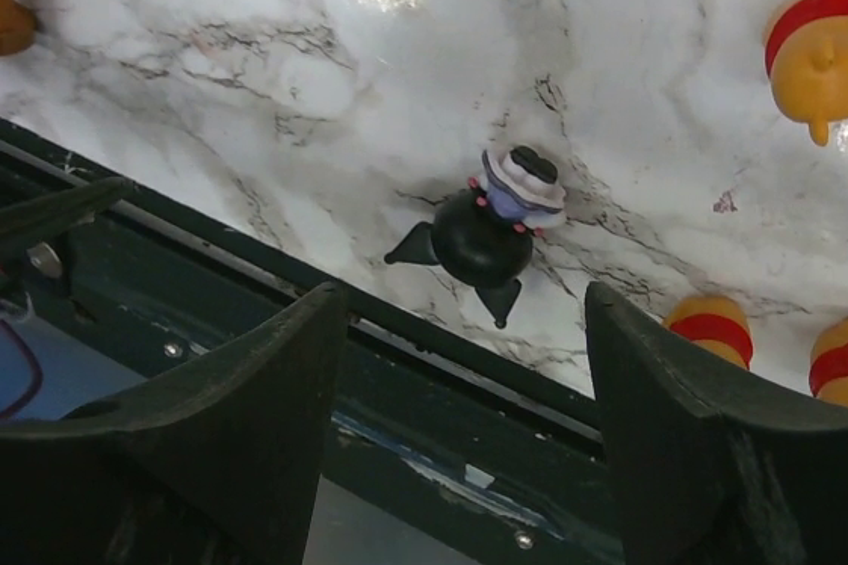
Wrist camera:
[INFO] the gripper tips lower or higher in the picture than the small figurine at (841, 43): lower
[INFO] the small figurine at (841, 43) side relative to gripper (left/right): right
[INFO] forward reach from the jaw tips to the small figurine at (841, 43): 0.027 m
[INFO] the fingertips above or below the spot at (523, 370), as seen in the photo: above
